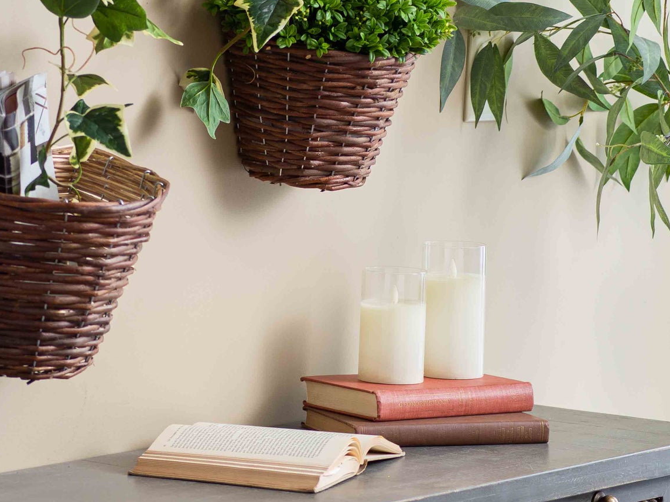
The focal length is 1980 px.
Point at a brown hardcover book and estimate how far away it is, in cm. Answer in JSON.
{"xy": [437, 427], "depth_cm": 199.7}
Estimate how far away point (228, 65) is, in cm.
206.7
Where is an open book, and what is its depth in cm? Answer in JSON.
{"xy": [262, 455], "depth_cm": 181.8}
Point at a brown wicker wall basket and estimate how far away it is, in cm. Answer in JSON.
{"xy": [27, 266], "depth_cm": 172.0}
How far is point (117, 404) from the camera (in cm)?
196.6
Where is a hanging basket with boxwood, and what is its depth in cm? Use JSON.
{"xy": [322, 50], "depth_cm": 197.2}
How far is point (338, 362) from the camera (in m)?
2.201
